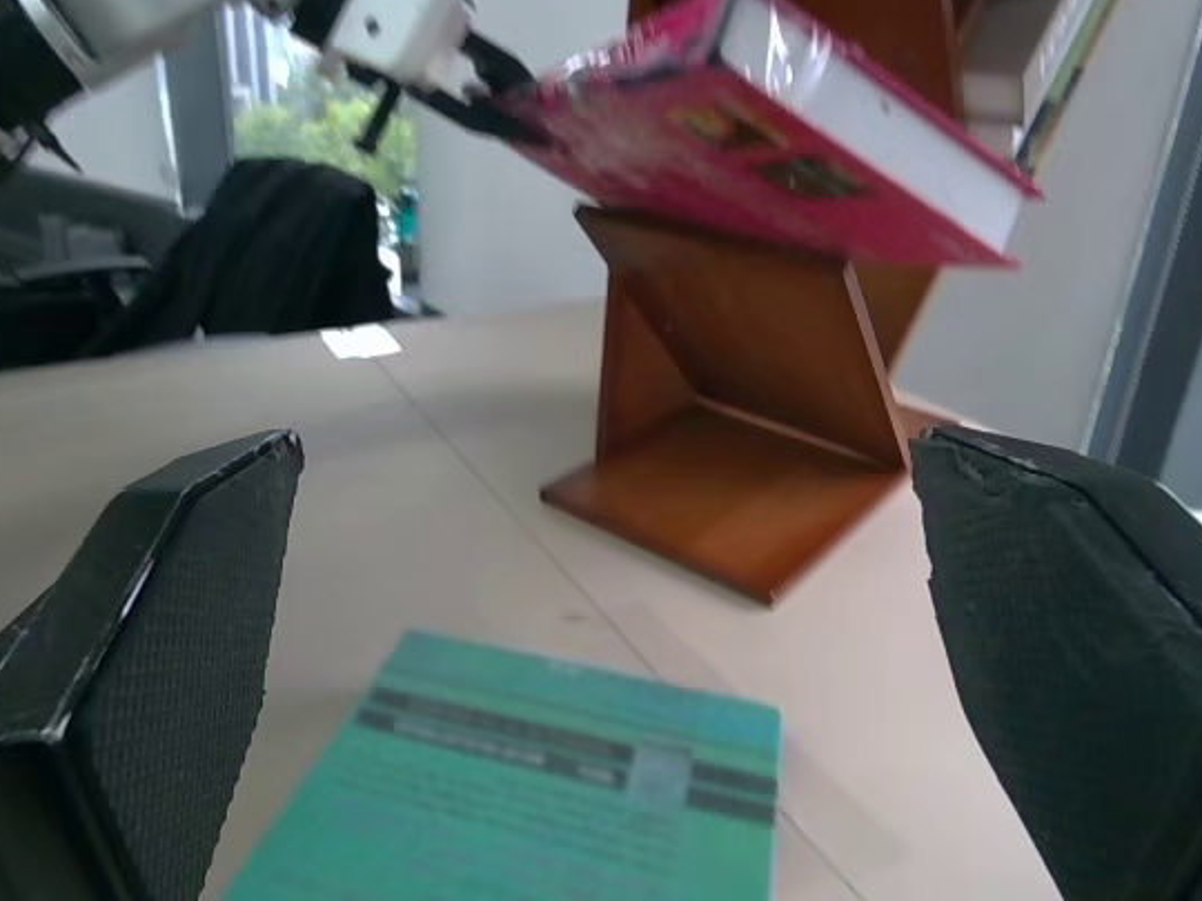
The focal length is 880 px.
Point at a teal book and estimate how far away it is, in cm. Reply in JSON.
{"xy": [488, 773], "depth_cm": 30.1}
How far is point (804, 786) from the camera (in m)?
0.32
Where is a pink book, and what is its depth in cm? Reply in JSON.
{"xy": [731, 116], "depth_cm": 28.4}
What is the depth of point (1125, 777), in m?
0.06
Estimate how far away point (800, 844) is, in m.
0.30
